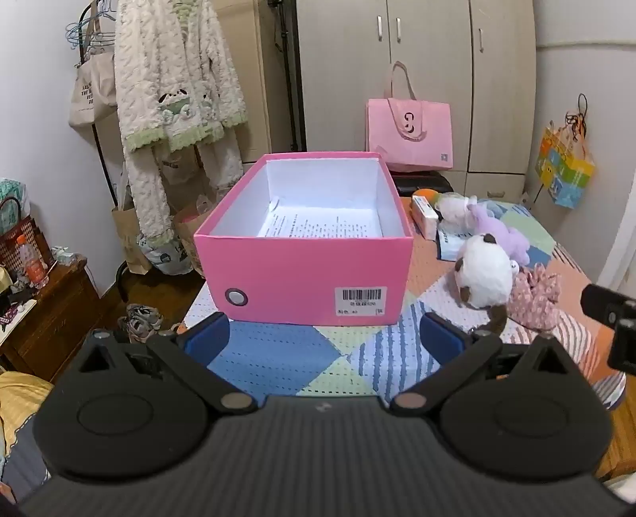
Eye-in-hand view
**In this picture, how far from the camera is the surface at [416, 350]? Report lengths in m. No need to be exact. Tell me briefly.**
In camera coordinates, the surface at [416, 350] has a depth of 0.28 meters.

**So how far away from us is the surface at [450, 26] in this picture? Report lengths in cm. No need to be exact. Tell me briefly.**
In this image, the depth of the surface at [450, 26] is roughly 85 centimeters.

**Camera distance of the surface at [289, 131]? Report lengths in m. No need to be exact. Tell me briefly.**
The z-distance from the camera to the surface at [289, 131] is 1.37 meters.

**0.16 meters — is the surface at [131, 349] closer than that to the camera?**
Yes.

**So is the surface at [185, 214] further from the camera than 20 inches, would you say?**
Yes.

